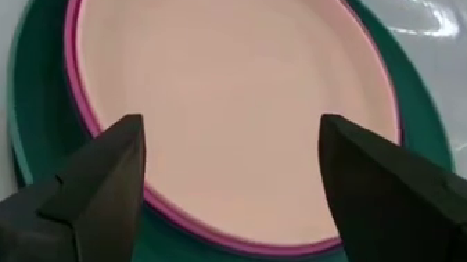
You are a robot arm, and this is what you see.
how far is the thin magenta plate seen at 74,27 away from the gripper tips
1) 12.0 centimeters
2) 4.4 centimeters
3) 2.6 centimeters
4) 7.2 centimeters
1) 12.0 centimeters

